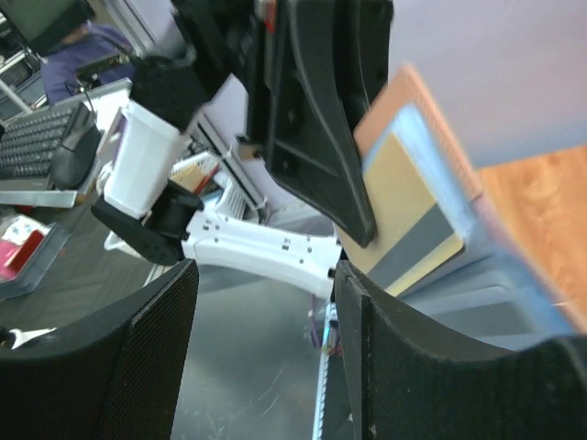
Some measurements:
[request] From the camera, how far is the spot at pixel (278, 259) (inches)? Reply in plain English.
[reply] I'd estimate 18.4 inches.
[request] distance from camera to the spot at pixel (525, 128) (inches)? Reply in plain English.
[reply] About 25.3 inches.
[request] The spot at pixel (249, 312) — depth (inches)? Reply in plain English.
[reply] It's about 27.1 inches away.
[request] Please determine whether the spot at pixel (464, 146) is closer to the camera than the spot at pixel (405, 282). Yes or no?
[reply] No.
